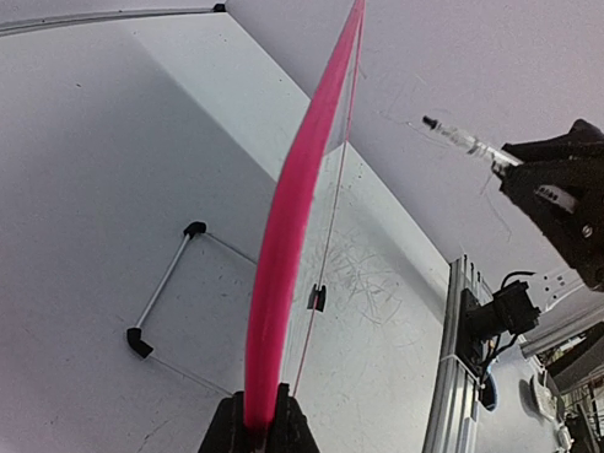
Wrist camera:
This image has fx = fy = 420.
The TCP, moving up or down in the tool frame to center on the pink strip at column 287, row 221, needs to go 2.2 inches up.
